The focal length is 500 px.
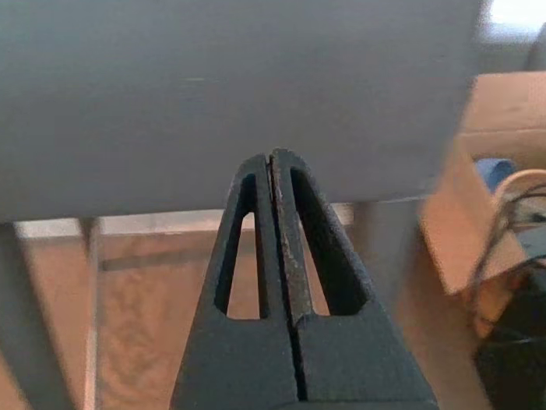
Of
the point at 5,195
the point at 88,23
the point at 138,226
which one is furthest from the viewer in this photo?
the point at 138,226

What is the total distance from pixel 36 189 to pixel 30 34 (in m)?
0.110

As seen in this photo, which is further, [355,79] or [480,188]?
[480,188]

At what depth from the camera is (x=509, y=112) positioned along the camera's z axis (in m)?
0.935

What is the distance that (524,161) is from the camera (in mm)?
1022

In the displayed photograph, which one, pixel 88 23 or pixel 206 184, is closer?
pixel 88 23

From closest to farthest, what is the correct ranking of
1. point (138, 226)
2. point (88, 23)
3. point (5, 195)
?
point (88, 23)
point (5, 195)
point (138, 226)

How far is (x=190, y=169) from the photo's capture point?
0.326 m

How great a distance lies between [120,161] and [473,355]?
76.3 centimetres

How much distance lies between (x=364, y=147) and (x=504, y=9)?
61.9cm

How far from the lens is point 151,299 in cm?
93.1

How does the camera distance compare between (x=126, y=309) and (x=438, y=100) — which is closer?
(x=438, y=100)

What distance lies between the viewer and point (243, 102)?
0.978 ft

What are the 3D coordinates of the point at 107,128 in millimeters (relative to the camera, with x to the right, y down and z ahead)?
(-99, -46, 293)

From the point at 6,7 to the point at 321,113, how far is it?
0.185m

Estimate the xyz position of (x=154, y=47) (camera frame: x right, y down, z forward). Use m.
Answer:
(-0.064, -0.085, 0.263)

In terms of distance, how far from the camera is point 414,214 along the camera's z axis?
1.307 ft

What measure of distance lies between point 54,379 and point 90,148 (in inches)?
12.06

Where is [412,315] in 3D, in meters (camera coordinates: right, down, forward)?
(0.250, 0.198, 0.931)

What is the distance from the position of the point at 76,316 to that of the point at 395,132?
752mm

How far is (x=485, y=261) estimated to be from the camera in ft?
2.561

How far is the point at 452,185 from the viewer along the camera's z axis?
904mm

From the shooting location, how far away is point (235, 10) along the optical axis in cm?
25.7
